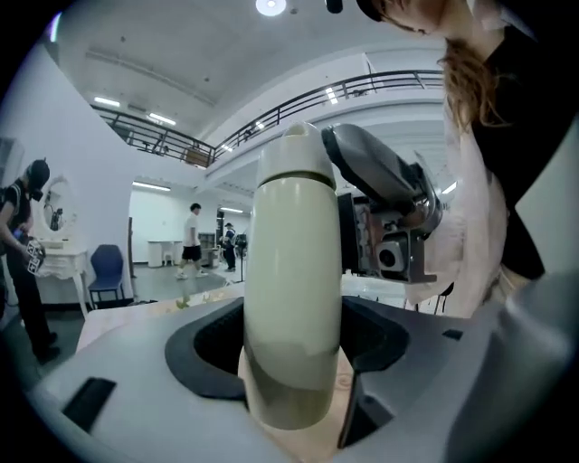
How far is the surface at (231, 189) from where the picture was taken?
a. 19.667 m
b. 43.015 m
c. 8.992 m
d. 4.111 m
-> d.
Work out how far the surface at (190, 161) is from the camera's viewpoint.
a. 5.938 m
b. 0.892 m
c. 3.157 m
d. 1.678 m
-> c.
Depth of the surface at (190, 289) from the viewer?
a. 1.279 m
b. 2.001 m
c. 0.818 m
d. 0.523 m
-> b.
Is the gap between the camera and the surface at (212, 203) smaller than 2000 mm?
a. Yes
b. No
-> b.
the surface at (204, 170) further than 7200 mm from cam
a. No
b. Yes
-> a.
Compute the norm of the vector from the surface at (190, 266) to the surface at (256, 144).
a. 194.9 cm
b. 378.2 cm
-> b.
